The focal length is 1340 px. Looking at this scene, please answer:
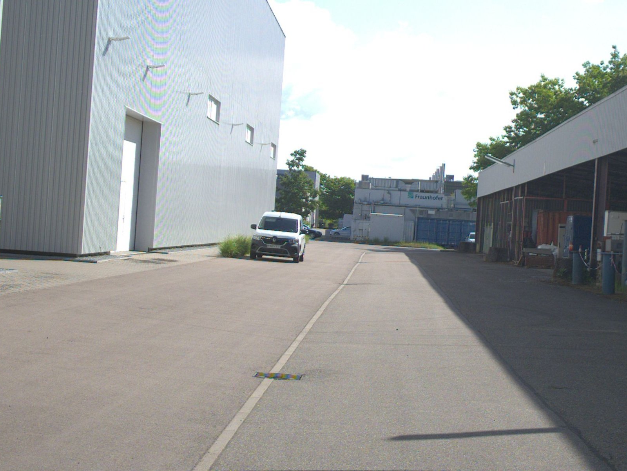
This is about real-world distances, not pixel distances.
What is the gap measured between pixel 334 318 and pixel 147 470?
46.2 feet

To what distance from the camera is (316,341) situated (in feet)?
59.1

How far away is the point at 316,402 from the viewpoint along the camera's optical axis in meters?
11.8

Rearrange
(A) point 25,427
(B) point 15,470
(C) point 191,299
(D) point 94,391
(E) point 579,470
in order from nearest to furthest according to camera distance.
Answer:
(B) point 15,470
(E) point 579,470
(A) point 25,427
(D) point 94,391
(C) point 191,299

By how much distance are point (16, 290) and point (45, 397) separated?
11154 millimetres

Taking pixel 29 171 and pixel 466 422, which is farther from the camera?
pixel 29 171

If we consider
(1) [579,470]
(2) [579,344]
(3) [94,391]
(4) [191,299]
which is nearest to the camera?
(1) [579,470]

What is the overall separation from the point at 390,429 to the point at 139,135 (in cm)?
3444

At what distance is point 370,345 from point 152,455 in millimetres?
8943

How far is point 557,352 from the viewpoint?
17.1 metres

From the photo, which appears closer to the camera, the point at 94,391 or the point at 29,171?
the point at 94,391

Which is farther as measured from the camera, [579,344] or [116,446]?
[579,344]

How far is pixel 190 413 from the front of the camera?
10708 millimetres

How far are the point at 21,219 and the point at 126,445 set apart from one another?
27.2 meters

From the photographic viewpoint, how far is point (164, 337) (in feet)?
54.5

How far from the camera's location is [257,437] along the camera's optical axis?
32.8 ft

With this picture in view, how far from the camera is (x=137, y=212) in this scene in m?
44.3

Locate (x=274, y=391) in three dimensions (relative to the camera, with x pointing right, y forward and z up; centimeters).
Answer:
(-37, 1265, -146)

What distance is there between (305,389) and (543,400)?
7.43ft

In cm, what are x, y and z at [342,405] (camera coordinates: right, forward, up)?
(25, 1169, -147)

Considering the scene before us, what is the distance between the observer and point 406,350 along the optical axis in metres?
16.9

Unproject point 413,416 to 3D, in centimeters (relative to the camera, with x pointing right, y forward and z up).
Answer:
(81, 1086, -145)

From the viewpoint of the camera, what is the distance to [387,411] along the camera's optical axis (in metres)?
11.4
